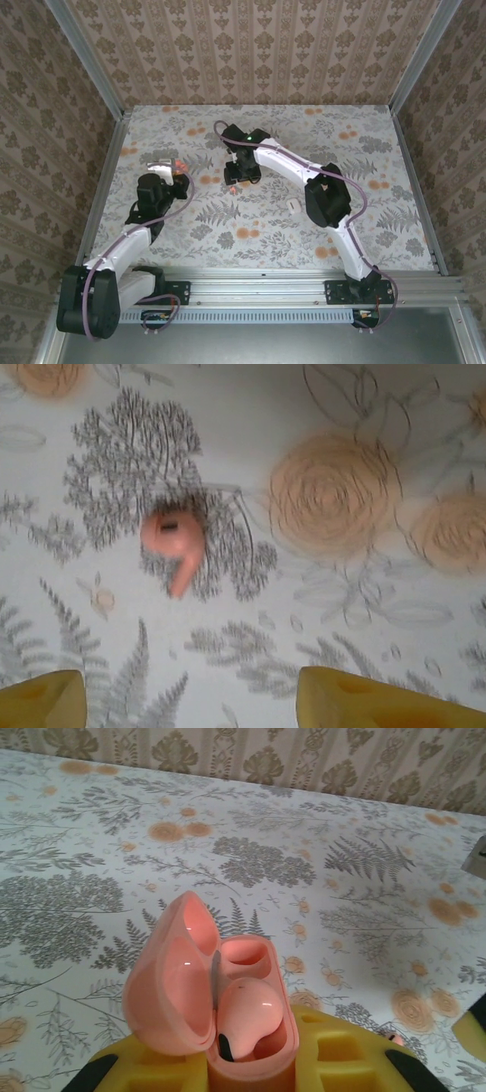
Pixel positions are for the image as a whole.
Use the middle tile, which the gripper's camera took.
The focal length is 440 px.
Q1. How far does the loose earbud at pixel (173,539) sit from the gripper fingertips?
1: 115 millimeters 2: 57 millimeters
A1. 2: 57 millimeters

